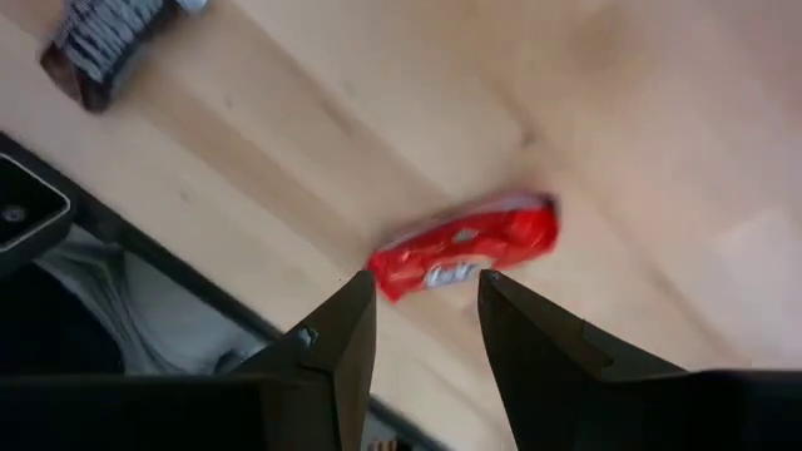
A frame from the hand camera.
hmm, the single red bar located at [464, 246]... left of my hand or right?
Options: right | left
right
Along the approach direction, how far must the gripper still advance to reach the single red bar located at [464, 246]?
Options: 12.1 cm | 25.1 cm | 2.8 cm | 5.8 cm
5.8 cm
